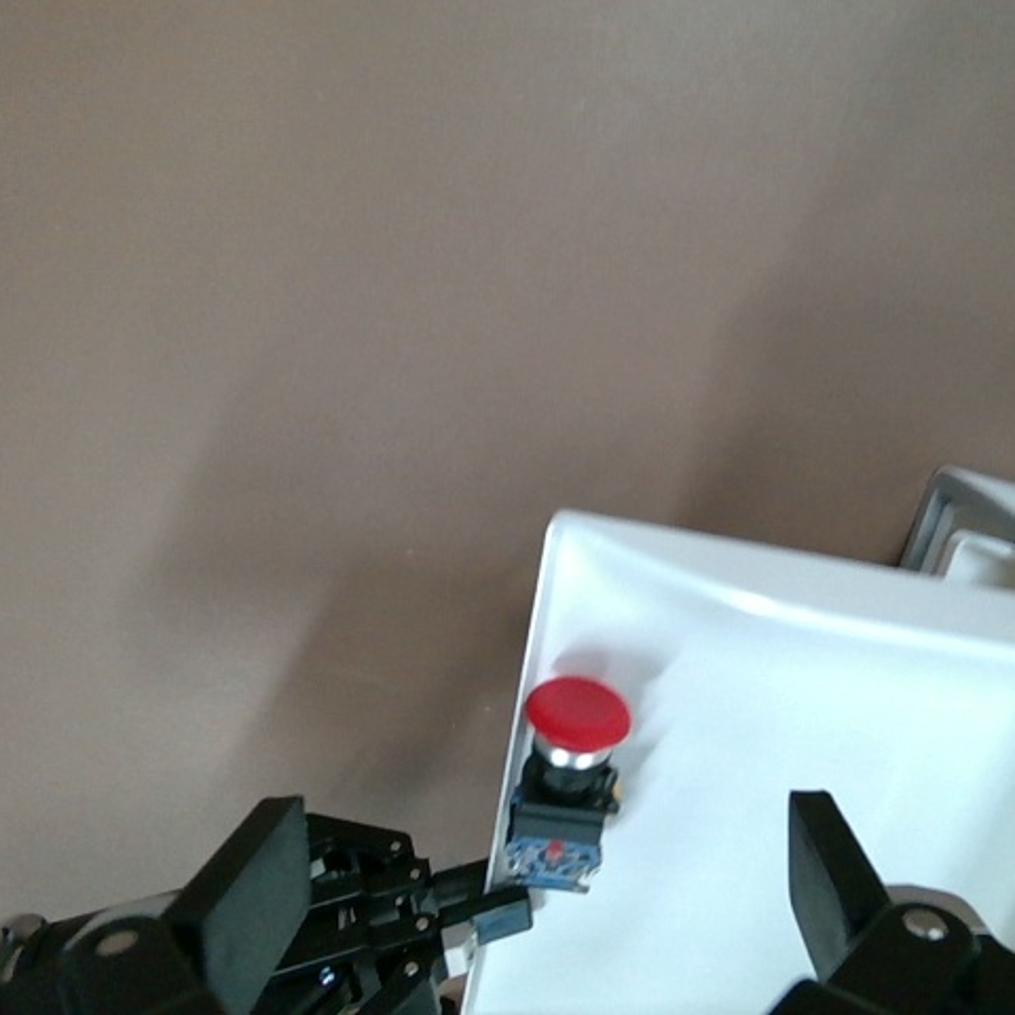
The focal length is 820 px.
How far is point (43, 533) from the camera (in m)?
0.487
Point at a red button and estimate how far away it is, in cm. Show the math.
Position in the image: (580, 717)
Edges: (527, 714), (629, 714)
Size in the image = 629 - 527 = 102 px
Real size ≈ 3.6 cm
Distance from the camera = focal length * real size / size in the image = 820 * 3.6 / 102 = 28.9 cm
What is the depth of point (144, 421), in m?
0.461
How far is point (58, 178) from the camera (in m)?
0.423
